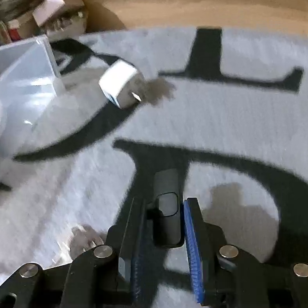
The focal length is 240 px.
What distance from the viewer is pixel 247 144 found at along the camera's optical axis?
0.622 feet

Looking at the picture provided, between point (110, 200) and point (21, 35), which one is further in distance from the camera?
point (21, 35)

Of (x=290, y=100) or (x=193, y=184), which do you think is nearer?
(x=193, y=184)

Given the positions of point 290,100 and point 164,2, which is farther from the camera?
point 164,2

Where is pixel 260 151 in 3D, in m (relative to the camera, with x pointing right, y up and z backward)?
(0.086, 0.002, -0.183)

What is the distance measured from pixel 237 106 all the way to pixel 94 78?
17.9cm

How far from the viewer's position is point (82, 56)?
33.8 cm

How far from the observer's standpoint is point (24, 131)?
0.794ft

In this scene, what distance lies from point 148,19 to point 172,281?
42.4 centimetres

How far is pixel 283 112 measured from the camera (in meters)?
0.208

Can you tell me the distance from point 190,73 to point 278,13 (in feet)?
0.764

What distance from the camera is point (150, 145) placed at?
20.5cm

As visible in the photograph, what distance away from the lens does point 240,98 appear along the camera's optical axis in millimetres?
230

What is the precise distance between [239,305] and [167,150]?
153 millimetres

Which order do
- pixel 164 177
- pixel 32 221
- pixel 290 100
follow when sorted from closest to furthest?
pixel 164 177 → pixel 32 221 → pixel 290 100

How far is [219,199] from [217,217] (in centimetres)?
1.5

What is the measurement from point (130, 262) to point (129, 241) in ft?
0.036

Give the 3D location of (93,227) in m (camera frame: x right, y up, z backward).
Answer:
(-0.043, -0.052, -0.161)

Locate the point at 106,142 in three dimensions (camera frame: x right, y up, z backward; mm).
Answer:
(-43, 11, -216)

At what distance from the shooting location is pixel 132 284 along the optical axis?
68 mm

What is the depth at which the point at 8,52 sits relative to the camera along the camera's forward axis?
25.1 centimetres

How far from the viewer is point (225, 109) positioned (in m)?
0.222

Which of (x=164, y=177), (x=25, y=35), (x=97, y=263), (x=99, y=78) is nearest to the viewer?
(x=97, y=263)
